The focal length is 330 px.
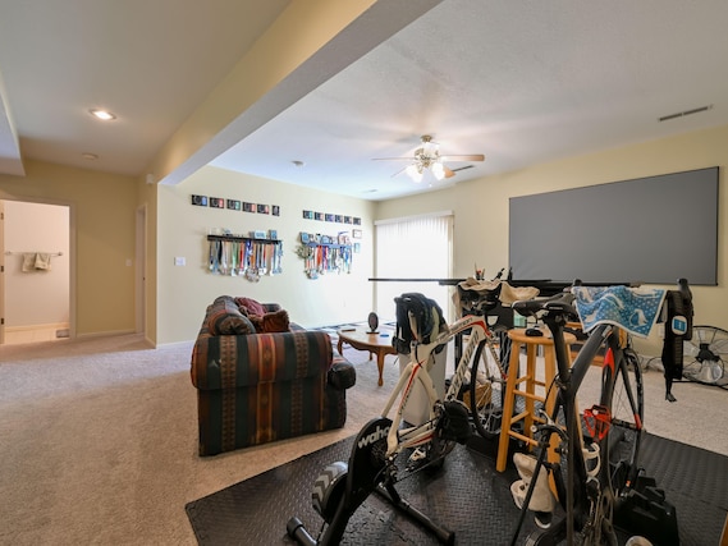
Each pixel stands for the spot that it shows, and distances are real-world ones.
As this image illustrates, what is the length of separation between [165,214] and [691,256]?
6339 millimetres

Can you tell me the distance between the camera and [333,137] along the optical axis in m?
3.72

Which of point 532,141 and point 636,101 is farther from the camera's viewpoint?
point 532,141

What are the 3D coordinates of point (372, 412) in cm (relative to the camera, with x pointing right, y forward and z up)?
(8, 253, -108)

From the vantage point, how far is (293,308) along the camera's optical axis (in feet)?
19.2

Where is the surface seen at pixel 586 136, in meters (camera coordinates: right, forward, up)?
(2.47, 3.48, 1.51)

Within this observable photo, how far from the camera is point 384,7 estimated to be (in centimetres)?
134

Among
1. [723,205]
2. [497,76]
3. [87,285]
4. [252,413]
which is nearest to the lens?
[252,413]

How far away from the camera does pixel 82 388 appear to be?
3.09 m

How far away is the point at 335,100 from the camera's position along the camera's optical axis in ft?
9.52

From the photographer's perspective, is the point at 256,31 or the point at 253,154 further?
the point at 253,154

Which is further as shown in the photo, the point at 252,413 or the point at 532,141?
the point at 532,141

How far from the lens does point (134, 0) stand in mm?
1917

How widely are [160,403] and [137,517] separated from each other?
138 cm

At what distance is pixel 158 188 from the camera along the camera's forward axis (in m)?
4.45

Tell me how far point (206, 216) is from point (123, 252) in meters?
1.76

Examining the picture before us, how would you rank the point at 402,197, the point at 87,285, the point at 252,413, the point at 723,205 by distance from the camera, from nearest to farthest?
1. the point at 252,413
2. the point at 723,205
3. the point at 87,285
4. the point at 402,197

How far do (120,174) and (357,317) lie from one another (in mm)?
4739

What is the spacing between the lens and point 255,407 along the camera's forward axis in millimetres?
2070

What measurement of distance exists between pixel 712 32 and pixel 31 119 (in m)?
5.70

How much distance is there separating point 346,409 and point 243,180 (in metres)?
4.18

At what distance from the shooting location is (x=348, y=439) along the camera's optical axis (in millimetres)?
2145

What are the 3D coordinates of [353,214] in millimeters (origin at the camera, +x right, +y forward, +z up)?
(-187, 6732, 1210)
